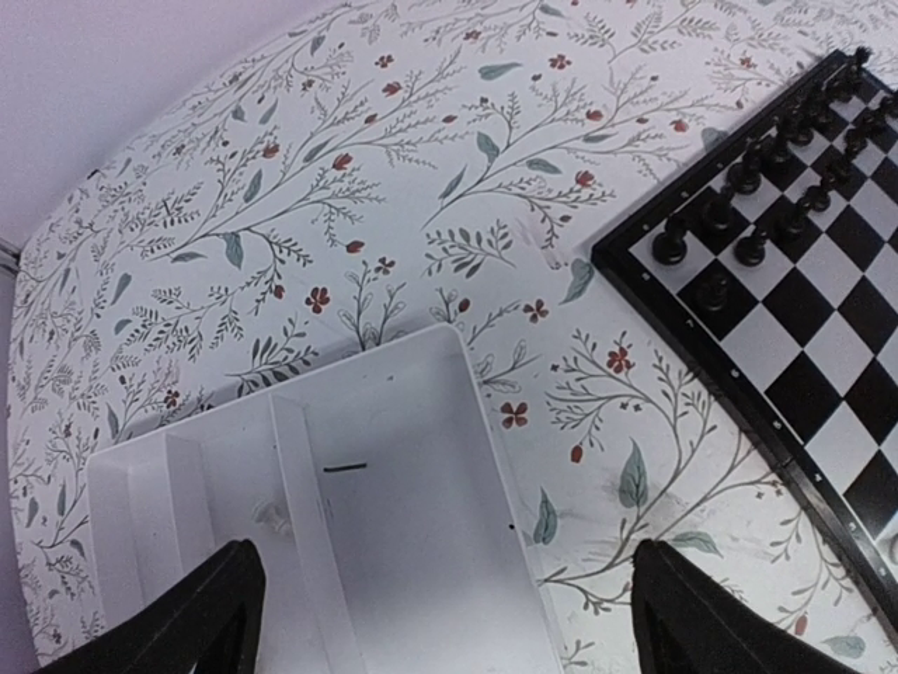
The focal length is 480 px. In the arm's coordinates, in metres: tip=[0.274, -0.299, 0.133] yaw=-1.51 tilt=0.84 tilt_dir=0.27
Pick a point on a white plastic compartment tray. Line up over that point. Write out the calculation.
White plastic compartment tray: pixel (397, 572)
Going straight down, the gripper lands at: (509, 536)
Error right in the image ≈ -0.055 m
Error up in the image ≈ -0.018 m
Image right, in the arm's axes = (cos(yaw), sin(yaw)) = (cos(-1.51), sin(-1.51)) = (0.061, -0.998)
Image up, in the arm's axes = (-sin(yaw), cos(yaw)) = (0.998, 0.061)
Move = error right · image right + error up · image up = -0.055 · (0.061, -0.998) + (-0.018) · (0.998, 0.061) = (-0.021, 0.054) m
Target = tip + move = (0.274, -0.299) + (-0.021, 0.054) = (0.253, -0.245) m
Length of the move = √((-0.021)² + 0.054²) = 0.058 m
Already lined up (within 0.02 m)? 0.058 ≥ 0.02, so no
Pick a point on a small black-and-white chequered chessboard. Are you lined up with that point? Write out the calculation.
Small black-and-white chequered chessboard: pixel (796, 357)
Going straight down, the gripper lands at: (509, 536)
Error right in the image ≈ 0.144 m
Error up in the image ≈ 0.068 m
Image right, in the arm's axes = (cos(yaw), sin(yaw)) = (cos(-1.51), sin(-1.51)) = (0.061, -0.998)
Image up, in the arm's axes = (-sin(yaw), cos(yaw)) = (0.998, 0.061)
Move = error right · image right + error up · image up = 0.144 · (0.061, -0.998) + 0.068 · (0.998, 0.061) = (0.077, -0.140) m
Target = tip + move = (0.274, -0.299) + (0.077, -0.140) = (0.351, -0.439) m
Length of the move = √(0.077² + (-0.140)²) = 0.160 m
Lined up (within 0.02 m)? 0.160 ≥ 0.02, so no
